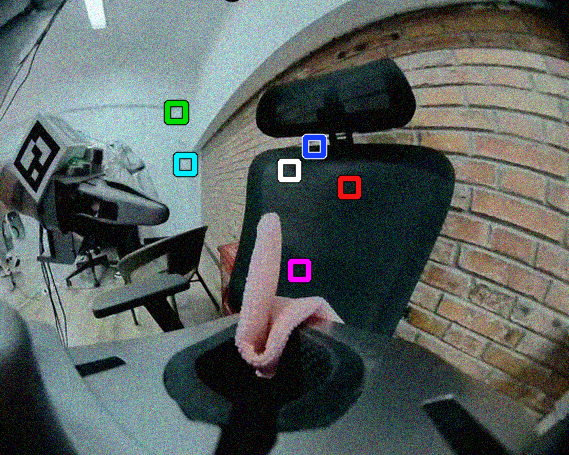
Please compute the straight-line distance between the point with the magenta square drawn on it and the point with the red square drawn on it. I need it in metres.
0.231 metres
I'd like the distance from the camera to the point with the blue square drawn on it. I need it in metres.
0.441 metres
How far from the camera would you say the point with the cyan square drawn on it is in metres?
2.217 metres
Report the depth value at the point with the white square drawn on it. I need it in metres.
0.458 metres
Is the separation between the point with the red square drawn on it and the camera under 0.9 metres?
yes
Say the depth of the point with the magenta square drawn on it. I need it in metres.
0.392 metres
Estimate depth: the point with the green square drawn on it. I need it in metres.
1.899 metres
